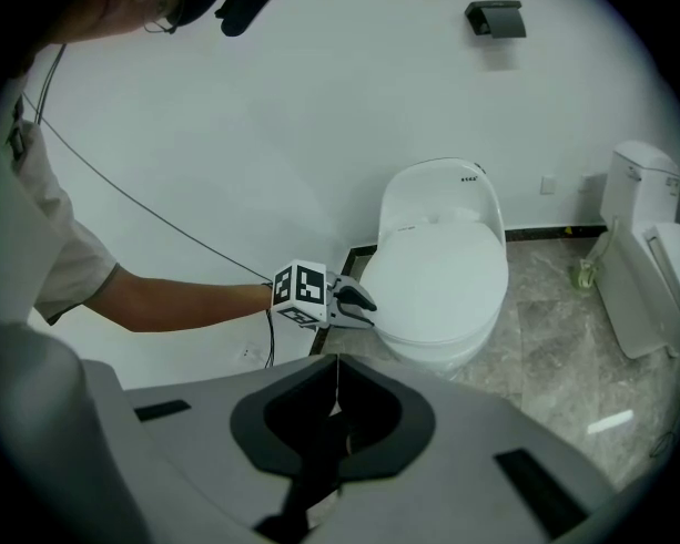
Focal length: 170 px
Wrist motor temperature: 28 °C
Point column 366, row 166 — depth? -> 760 mm.
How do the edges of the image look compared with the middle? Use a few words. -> Dark, rounded corners from a wide-angle lens
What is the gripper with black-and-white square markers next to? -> It is next to the closed lid of a white toilet.
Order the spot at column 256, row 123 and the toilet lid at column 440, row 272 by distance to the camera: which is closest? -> The toilet lid.
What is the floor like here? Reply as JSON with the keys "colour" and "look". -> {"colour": "grey", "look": "shiny, marbled tiles"}
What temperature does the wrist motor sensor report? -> The wrist motor sensor reports 28 °C.
